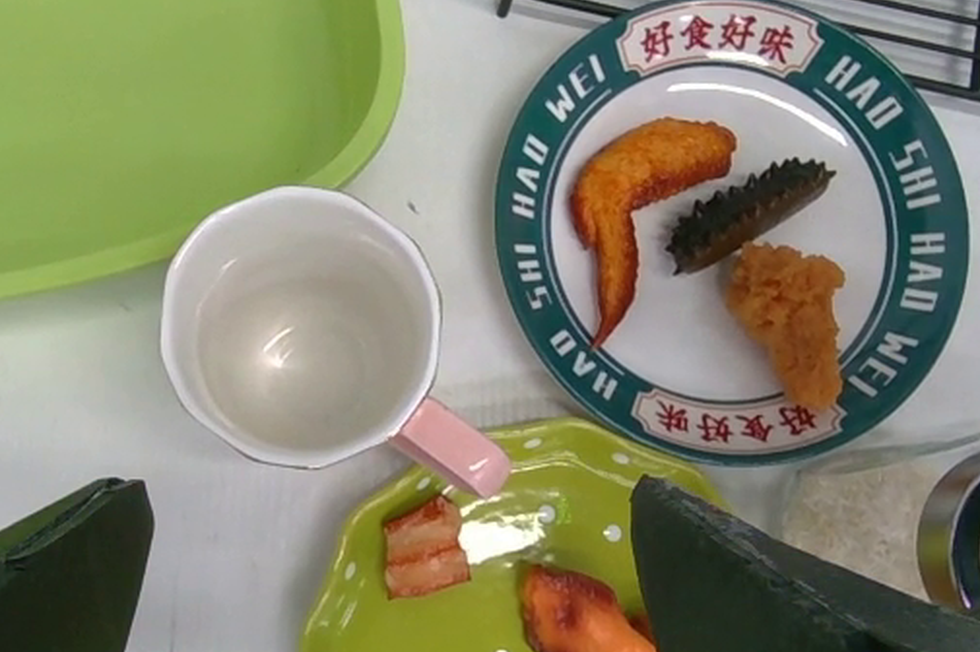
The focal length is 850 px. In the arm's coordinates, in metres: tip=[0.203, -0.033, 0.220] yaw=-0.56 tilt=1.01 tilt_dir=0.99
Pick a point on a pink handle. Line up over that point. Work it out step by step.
Pink handle: pixel (437, 439)
Where the gripper would land: (372, 503)
Error right in the picture ≈ 0.018 m
Error up in the picture ≈ 0.018 m
Picture right, in the arm's axes = (cos(yaw), sin(yaw)) = (cos(-0.56), sin(-0.56)) = (0.847, -0.531)
Picture up, in the arm's axes = (-sin(yaw), cos(yaw)) = (0.531, 0.847)
Move = error right × picture right + error up × picture up = 0.018 × (0.847, -0.531) + 0.018 × (0.531, 0.847) = (0.025, 0.006) m
Target = tip + move = (0.203, -0.033) + (0.025, 0.006) = (0.228, -0.027) m
Length of the move = √(0.025² + 0.006²) = 0.026 m
Lined up before moving (within 0.02 m)? 0.026 ≥ 0.02, so no
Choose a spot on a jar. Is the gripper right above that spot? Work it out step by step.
Jar: pixel (947, 513)
Where the gripper would land: (372, 503)
Error right in the picture ≈ 0.176 m
Error up in the picture ≈ -0.003 m
Picture right, in the arm's axes = (cos(yaw), sin(yaw)) = (cos(-0.56), sin(-0.56)) = (0.847, -0.531)
Picture up, in the arm's axes = (-sin(yaw), cos(yaw)) = (0.531, 0.847)
Move = error right × picture right + error up × picture up = 0.176 × (0.847, -0.531) + (-0.003) × (0.531, 0.847) = (0.147, -0.096) m
Target = tip + move = (0.203, -0.033) + (0.147, -0.096) = (0.350, -0.129) m
Length of the move = √(0.147² + (-0.096)²) = 0.176 m
Lined up (within 0.02 m)? 0.176 ≥ 0.02, so no
